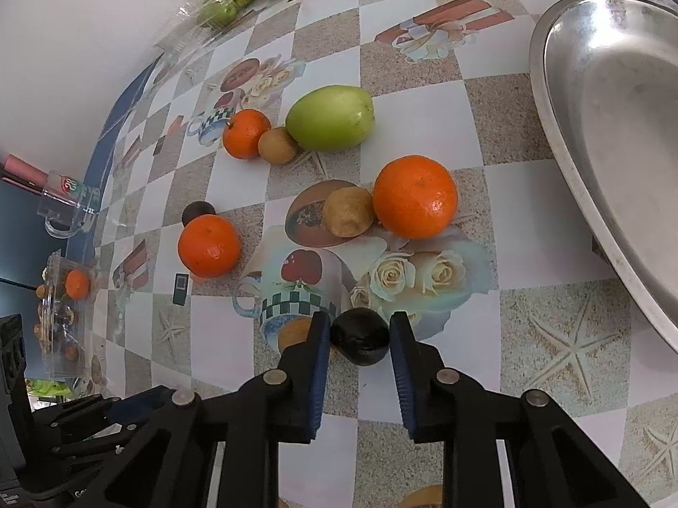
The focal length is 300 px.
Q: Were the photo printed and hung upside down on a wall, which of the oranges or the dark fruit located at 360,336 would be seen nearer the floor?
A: the oranges
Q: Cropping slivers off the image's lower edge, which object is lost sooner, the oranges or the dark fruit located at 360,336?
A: the dark fruit
